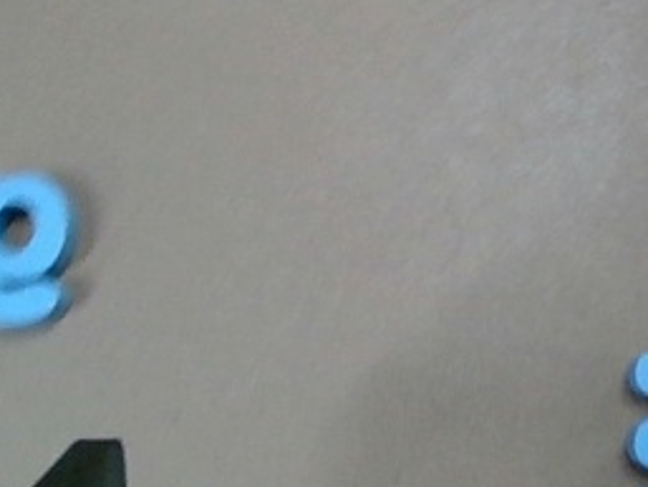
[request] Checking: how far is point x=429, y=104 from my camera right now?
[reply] approximately 23.3 cm
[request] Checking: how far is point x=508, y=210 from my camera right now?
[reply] approximately 22.7 cm
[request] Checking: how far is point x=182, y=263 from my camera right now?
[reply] approximately 23.3 cm
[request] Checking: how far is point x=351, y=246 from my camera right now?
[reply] approximately 22.9 cm
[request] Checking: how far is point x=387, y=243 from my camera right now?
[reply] approximately 22.9 cm
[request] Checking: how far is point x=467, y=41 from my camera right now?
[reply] approximately 23.4 cm
